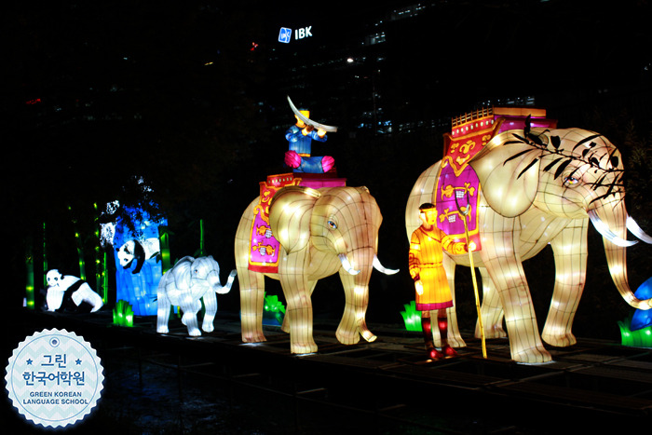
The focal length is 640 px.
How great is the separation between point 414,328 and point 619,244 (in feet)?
13.4

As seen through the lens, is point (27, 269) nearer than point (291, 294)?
No

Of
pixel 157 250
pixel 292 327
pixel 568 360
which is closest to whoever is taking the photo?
pixel 568 360

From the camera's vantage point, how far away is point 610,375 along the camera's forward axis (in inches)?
223

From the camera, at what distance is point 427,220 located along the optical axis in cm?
698

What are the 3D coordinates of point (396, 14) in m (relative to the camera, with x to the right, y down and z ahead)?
(0.67, -1.95, 6.11)

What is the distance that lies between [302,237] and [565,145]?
11.0 ft

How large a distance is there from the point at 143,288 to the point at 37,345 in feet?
33.3

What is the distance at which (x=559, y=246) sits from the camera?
7.21 meters

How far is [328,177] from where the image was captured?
30.0ft

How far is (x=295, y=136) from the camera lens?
371 inches

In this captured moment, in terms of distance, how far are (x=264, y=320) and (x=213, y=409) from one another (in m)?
6.29

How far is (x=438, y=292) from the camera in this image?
6891 millimetres

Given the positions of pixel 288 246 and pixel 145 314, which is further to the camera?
pixel 145 314

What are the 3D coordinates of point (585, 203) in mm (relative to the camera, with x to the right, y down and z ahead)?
(2553, -137, 6266)

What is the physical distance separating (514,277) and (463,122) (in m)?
2.01

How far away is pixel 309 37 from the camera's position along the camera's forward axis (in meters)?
39.4

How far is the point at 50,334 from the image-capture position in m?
5.15

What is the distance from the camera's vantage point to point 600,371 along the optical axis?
5906 millimetres

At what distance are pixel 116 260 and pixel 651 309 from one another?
1189 cm

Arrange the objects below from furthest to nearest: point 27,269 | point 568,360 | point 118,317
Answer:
point 27,269, point 118,317, point 568,360

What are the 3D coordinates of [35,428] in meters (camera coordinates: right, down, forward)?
(-2.73, 1.98, 6.00)

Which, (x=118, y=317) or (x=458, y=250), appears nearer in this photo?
(x=458, y=250)
